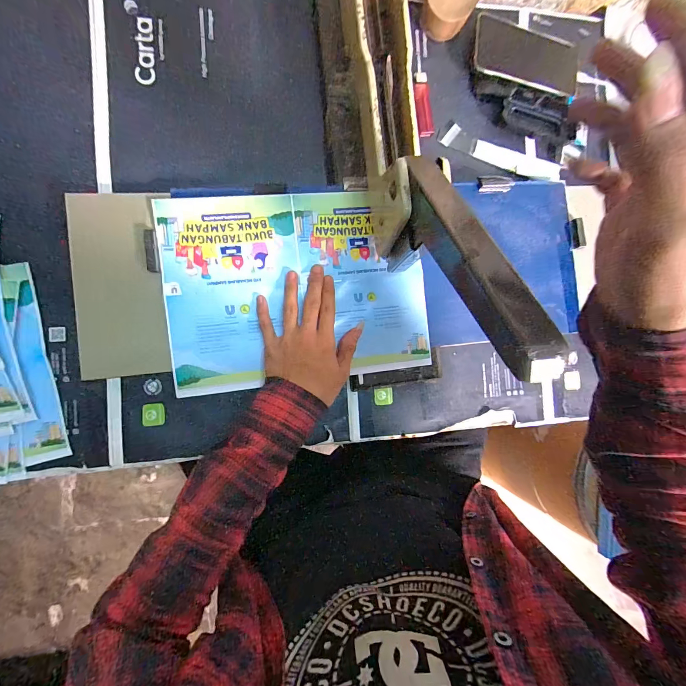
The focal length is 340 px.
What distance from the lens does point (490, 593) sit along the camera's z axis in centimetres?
28.2

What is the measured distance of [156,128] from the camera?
16.38 inches

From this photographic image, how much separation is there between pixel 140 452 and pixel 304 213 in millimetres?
340

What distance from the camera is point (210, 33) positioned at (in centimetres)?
42.8

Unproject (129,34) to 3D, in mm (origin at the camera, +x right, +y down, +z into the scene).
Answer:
(-261, -378, 414)

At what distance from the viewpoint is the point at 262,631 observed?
293 millimetres

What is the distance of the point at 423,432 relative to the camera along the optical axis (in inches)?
17.71

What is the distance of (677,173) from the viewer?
12.7cm

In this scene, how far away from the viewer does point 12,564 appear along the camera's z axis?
108.5 cm

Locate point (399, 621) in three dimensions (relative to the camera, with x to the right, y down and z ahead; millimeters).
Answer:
(50, 248, 301)

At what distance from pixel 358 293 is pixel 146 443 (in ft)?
1.005

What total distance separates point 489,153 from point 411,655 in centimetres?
57.3

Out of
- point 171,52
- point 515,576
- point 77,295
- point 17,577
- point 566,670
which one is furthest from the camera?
point 17,577

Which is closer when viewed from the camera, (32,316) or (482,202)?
(32,316)

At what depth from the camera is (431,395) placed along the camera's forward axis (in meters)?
0.455

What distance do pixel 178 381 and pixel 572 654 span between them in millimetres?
406

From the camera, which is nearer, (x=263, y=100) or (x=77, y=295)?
(x=77, y=295)

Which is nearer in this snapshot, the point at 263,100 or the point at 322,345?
the point at 322,345

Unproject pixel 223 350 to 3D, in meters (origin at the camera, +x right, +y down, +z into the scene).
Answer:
(-0.138, 0.008, 0.391)

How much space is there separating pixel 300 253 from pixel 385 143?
6.28 inches

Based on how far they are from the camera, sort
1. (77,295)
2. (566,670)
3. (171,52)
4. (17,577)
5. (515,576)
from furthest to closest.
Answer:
(17,577) > (171,52) > (77,295) > (515,576) > (566,670)

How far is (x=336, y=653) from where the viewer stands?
28.7 cm

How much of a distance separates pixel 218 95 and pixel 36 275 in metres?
0.306
